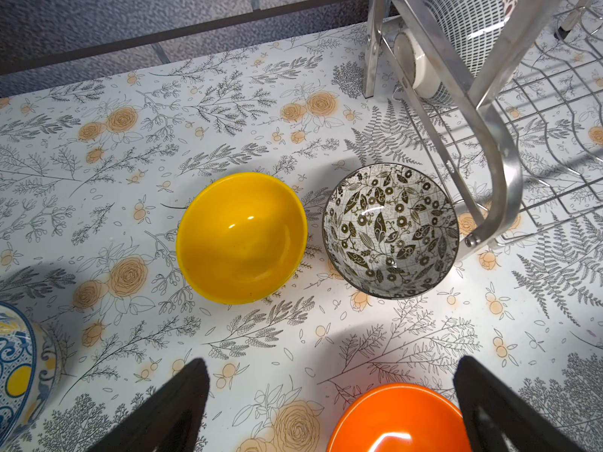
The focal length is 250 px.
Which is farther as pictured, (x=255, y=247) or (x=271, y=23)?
(x=271, y=23)

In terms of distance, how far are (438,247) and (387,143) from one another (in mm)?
147

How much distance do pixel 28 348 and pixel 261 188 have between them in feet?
0.688

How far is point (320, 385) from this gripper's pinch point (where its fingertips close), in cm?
16.1

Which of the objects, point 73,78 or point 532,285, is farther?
point 73,78

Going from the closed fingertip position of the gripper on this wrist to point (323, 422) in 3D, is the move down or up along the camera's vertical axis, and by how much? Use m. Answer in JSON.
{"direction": "down", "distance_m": 0.110}

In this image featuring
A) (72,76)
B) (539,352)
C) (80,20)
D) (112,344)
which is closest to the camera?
(539,352)

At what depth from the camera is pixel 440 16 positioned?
19.9 centimetres

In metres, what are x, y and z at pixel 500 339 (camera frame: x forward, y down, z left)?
(0.222, 0.101, -0.189)

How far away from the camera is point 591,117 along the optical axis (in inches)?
11.36

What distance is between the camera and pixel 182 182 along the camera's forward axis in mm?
322

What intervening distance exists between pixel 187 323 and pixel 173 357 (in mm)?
29

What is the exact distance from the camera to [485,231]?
17.0 cm

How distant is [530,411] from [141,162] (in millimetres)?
395

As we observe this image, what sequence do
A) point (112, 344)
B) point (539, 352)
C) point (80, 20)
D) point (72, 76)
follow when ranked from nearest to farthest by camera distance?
point (539, 352) < point (112, 344) < point (80, 20) < point (72, 76)

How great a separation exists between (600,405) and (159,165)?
0.504 metres

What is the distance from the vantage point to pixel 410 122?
12.43 inches

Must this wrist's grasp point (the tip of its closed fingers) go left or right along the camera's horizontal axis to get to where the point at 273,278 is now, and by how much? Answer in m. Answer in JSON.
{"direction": "left", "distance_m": 0.036}

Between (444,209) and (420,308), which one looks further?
(420,308)

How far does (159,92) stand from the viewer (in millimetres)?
375

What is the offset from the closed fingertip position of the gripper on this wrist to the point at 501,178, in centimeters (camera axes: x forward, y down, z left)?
(4.6, -7.7, -11.1)

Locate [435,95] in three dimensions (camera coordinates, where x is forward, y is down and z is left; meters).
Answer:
(0.238, -0.122, -0.133)

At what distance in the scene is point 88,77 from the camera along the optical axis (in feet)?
1.340

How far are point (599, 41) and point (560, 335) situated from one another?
425 mm

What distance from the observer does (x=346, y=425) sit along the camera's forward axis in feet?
0.587

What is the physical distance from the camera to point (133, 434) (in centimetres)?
7.0

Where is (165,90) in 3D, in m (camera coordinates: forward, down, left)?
(0.376, -0.177, 0.186)
